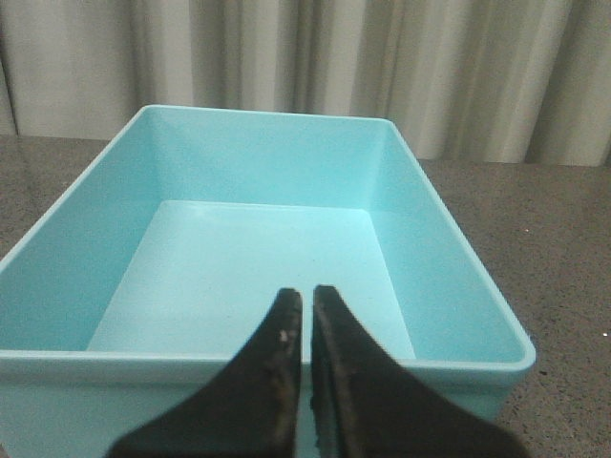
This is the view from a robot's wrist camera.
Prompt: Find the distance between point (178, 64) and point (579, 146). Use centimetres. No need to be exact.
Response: approximately 56 cm

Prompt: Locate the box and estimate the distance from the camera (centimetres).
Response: (425, 239), 33 cm

